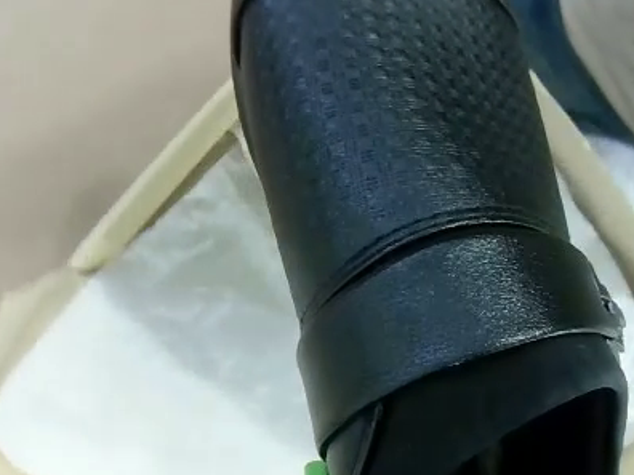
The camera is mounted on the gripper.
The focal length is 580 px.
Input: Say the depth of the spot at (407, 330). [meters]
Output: 0.095 meters.
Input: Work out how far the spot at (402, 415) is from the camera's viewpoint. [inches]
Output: 3.7 inches.
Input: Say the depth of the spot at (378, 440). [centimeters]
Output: 9.5 centimeters.
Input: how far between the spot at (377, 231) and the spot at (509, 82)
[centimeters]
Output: 4.6 centimeters.
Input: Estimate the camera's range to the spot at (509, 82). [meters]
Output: 0.116 meters.
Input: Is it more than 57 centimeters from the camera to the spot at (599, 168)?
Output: No.
